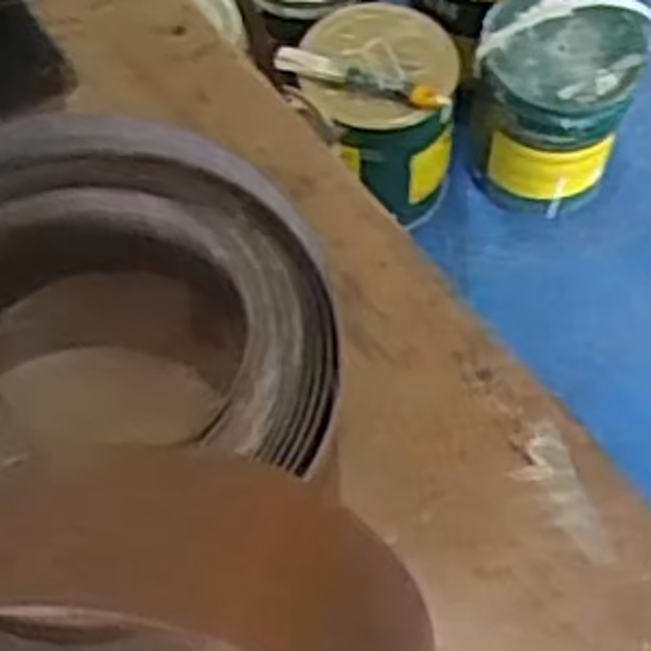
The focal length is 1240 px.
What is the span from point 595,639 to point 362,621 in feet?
0.558

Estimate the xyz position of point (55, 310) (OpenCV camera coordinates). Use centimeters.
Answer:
(-10.4, -0.6, 49.6)

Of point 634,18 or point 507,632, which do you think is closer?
point 507,632

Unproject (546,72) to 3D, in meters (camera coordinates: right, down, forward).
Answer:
(0.222, -0.255, 1.224)

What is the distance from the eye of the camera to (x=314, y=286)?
1.440ft

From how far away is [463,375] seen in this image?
0.479 m

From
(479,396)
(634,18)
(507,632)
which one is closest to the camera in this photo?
(507,632)

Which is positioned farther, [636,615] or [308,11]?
[308,11]

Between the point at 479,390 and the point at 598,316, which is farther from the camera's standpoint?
the point at 598,316

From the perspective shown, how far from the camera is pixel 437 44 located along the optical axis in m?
1.269

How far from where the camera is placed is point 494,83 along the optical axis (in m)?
1.229

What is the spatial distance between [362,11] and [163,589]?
3.560ft

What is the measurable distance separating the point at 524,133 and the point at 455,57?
0.346 ft

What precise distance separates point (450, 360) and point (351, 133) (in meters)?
0.756

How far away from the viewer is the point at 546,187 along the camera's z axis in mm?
1353

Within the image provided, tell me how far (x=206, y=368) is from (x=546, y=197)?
0.943m

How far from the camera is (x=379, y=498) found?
0.457 metres

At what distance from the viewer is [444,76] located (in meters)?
1.239

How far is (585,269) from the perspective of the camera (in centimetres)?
135.1

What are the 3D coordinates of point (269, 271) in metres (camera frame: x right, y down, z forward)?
(-0.019, -0.019, 0.437)

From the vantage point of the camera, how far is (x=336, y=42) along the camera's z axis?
49.60 inches

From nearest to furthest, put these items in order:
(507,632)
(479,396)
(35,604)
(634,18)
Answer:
(35,604), (507,632), (479,396), (634,18)

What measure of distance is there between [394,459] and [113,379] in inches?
4.35
